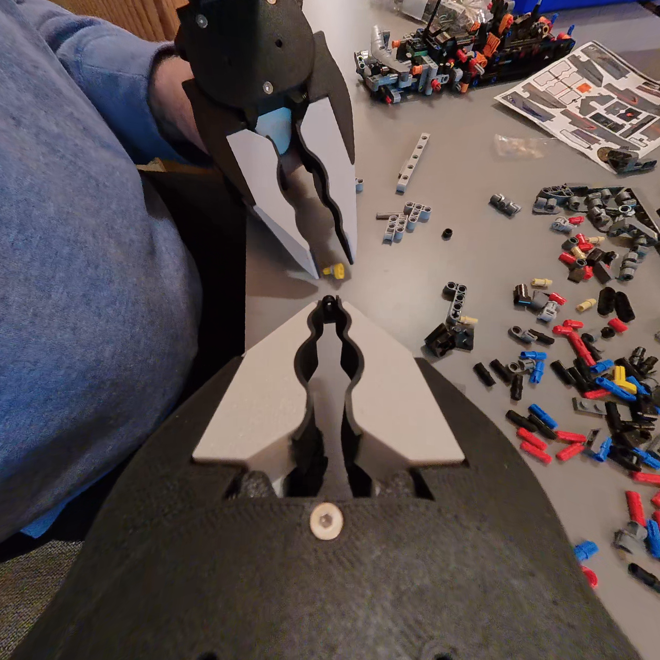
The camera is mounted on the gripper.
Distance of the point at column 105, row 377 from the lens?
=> It's 6.2in away.
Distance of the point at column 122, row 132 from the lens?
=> It's 9.7in away.
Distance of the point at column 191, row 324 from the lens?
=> It's 9.2in away.
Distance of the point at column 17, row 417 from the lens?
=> It's 4.9in away.
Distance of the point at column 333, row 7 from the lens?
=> It's 17.5in away.
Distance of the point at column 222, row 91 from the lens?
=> It's 6.2in away.
